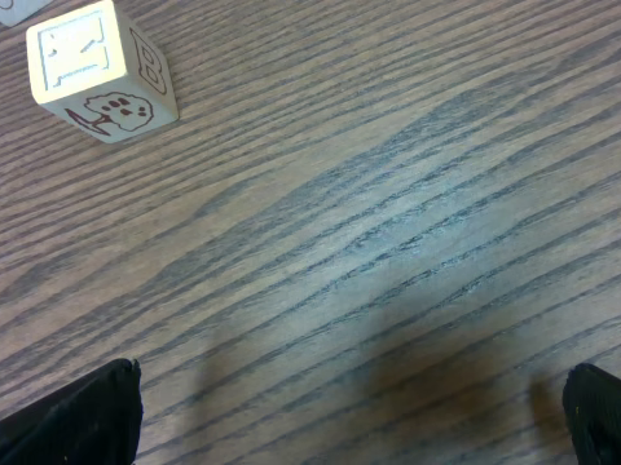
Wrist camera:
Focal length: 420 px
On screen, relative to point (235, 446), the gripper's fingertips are higher.
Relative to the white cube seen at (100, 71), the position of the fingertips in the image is lower.
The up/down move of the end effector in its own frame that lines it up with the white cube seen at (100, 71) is 0.063 m up.
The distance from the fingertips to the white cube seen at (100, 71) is 0.119 m.
